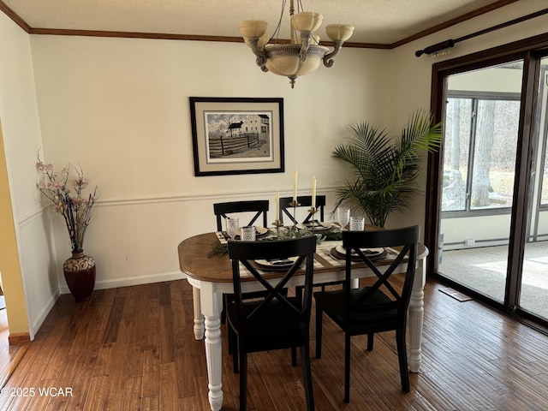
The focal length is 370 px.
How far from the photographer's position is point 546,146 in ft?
9.51

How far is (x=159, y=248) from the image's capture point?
13.0ft

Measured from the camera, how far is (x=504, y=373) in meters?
2.31

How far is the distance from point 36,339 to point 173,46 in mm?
2848

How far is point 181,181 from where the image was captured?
392 cm

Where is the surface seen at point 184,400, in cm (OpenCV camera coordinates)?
(-51, 111, 214)

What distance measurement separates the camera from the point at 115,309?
3.35m

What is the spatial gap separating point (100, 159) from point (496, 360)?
368 cm

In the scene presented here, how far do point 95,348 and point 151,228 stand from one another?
4.68ft

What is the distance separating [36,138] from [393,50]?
3.83 metres

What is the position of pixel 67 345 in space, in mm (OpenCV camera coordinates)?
(-1527, 1034, 2758)

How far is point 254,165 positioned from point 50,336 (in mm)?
2421

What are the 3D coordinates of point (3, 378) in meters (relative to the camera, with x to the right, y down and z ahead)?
(-1.71, 1.10, 2.36)

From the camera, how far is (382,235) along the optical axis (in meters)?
1.91

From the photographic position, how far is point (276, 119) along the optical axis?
4.09 metres

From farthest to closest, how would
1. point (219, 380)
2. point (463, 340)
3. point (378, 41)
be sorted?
point (378, 41) → point (463, 340) → point (219, 380)

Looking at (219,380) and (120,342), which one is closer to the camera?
(219,380)

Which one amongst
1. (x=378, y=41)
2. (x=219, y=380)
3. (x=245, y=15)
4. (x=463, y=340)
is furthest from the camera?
(x=378, y=41)

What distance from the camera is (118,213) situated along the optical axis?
3.78 m

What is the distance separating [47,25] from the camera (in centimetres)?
327

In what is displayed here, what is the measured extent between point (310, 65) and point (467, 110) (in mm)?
2259

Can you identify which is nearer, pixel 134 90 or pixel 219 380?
pixel 219 380
